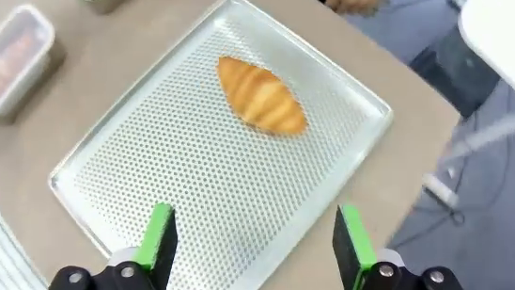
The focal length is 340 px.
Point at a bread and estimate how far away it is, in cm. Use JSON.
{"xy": [262, 97], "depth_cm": 42.1}
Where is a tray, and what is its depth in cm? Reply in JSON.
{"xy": [191, 185], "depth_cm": 43.3}
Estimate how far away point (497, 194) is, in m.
1.303
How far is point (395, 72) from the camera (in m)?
0.490
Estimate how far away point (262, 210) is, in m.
0.425
